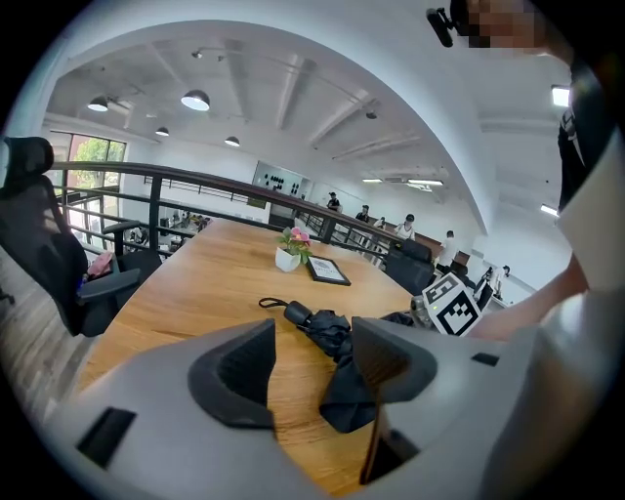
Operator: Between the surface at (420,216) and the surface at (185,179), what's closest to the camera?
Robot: the surface at (185,179)
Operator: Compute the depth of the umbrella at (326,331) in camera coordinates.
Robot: 0.23 m
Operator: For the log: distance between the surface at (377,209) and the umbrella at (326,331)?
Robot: 6.19 m
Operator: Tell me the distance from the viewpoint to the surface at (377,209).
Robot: 5.59 m
